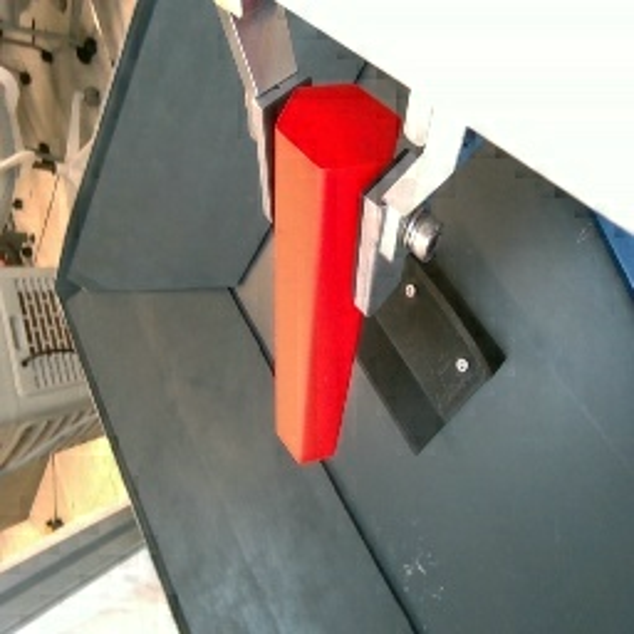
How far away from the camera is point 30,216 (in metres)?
2.573

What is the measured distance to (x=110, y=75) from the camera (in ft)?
6.231

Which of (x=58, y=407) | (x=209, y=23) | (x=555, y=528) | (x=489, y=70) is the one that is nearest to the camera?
(x=489, y=70)

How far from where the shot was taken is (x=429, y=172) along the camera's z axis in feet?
0.338

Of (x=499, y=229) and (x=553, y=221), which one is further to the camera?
(x=499, y=229)

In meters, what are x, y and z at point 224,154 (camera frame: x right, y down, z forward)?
(-0.103, -0.147, 0.465)

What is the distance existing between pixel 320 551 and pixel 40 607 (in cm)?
30.6

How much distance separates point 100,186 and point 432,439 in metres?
0.461

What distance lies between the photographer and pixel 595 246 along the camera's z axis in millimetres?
320

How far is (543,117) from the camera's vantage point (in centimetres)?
6.6

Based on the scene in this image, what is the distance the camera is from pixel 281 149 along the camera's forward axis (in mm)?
122

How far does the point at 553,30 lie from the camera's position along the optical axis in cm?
6.0

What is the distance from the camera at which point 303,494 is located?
0.467m

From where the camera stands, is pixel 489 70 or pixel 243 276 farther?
pixel 243 276

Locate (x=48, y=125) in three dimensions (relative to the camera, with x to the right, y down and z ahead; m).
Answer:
(-1.565, -0.862, 2.289)

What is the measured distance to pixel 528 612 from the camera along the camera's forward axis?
1.197ft

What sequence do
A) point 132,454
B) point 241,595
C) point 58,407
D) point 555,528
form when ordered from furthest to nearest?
1. point 58,407
2. point 132,454
3. point 241,595
4. point 555,528

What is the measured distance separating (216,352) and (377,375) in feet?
0.757

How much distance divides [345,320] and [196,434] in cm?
38.3

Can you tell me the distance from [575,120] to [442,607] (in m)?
0.446

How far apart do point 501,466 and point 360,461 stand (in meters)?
0.154

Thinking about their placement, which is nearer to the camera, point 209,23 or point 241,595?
point 209,23

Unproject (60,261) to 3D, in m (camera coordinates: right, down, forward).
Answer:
(-0.355, -0.060, 0.546)
